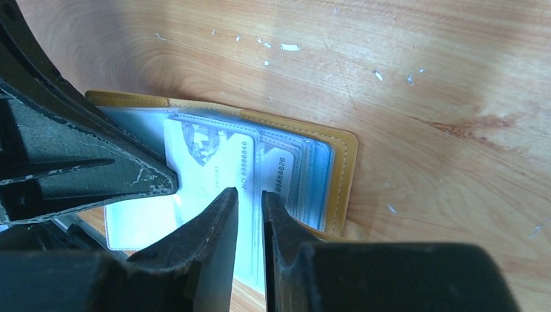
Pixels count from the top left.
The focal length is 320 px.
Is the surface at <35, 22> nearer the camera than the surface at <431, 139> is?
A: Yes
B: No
B
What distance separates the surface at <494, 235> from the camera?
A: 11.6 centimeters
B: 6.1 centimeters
A
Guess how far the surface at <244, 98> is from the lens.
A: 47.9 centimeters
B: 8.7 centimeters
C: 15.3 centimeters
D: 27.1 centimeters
C
